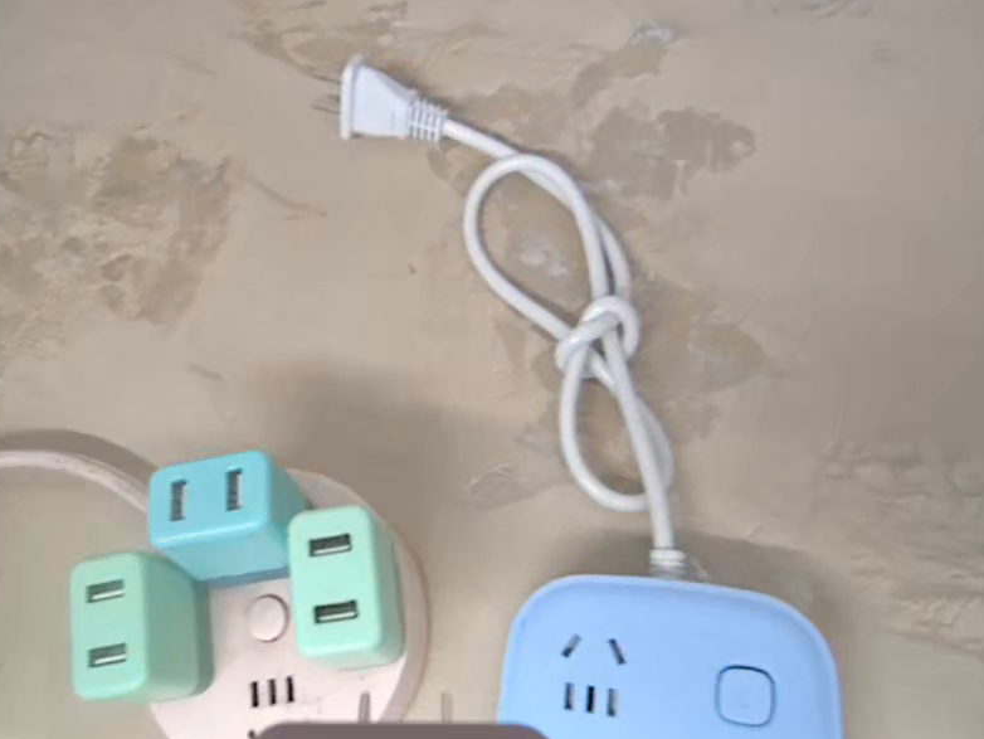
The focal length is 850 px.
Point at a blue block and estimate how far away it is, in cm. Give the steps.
Pixel: (227, 500)
Opposite edges: (219, 457), (235, 582)
Size in pixels = sqrt((235 - 219)^2 + (582 - 457)^2) = 126 px
Real size ≈ 4.0 cm
Distance = focal length * real size / size in pixels = 850 * 4.0 / 126 = 27.0 cm
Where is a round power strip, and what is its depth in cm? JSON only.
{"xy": [269, 689], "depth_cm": 28.4}
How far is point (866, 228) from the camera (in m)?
0.307
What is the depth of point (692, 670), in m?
0.254
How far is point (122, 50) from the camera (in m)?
0.415
